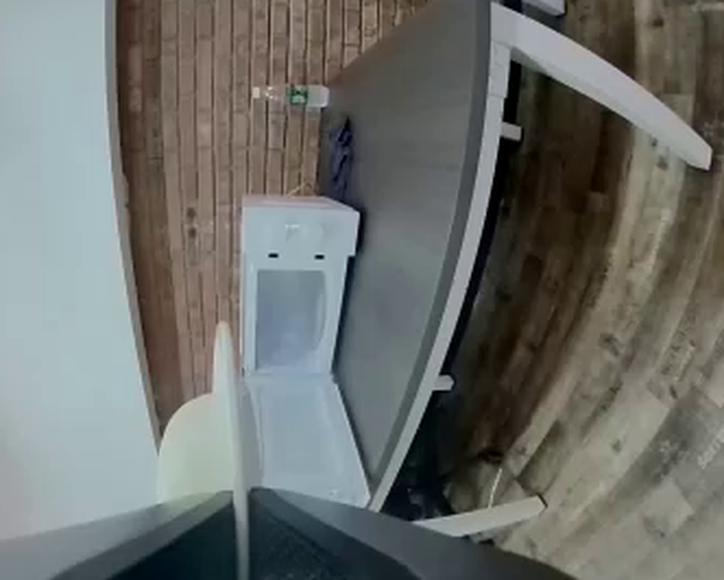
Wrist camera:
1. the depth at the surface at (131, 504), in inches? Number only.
52.6
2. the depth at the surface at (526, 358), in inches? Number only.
49.1
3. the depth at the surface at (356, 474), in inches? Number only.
24.6
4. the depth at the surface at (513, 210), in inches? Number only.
53.0
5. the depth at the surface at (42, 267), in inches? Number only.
31.3
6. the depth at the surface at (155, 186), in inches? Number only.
38.2
